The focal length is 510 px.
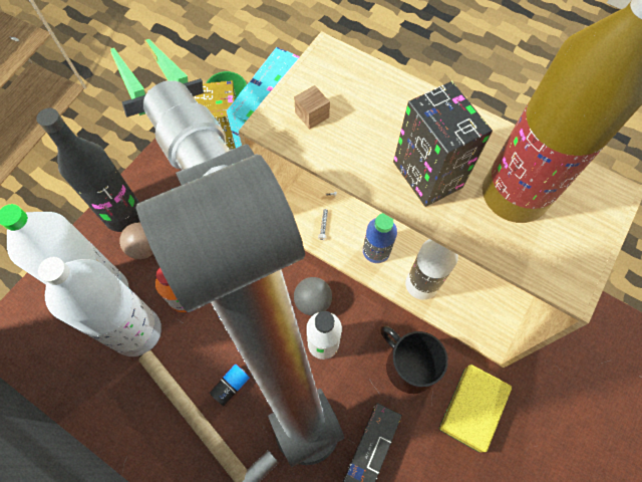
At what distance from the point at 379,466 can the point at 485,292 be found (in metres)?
0.352

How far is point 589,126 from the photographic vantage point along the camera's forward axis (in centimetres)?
46.8

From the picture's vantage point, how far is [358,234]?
96.5 cm

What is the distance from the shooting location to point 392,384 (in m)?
0.863

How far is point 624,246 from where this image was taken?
185.3cm

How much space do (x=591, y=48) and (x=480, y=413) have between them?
579mm

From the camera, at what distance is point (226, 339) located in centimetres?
89.2

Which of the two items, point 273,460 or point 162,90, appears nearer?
point 162,90

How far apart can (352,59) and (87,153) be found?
426 millimetres

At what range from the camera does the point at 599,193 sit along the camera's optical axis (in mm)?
670

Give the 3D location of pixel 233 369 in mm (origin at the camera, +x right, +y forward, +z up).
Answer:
(-144, 844, -210)

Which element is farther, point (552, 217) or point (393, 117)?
point (393, 117)

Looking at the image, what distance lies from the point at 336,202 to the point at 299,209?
0.240ft

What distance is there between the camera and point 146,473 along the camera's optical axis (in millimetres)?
807

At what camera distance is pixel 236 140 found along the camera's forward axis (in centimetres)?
88.0

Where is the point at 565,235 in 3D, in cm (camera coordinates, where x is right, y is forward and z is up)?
(30.7, 64.6, 0.7)

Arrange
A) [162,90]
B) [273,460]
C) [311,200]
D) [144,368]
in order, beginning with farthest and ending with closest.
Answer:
1. [311,200]
2. [144,368]
3. [273,460]
4. [162,90]

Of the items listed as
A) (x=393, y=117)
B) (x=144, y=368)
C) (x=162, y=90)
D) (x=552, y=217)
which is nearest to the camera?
(x=162, y=90)

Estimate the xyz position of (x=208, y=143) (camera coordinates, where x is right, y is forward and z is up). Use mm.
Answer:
(-126, 572, 109)

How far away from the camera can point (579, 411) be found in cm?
84.8

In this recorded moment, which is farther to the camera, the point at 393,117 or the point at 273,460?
the point at 273,460

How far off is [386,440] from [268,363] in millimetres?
424

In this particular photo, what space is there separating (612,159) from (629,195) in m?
1.544
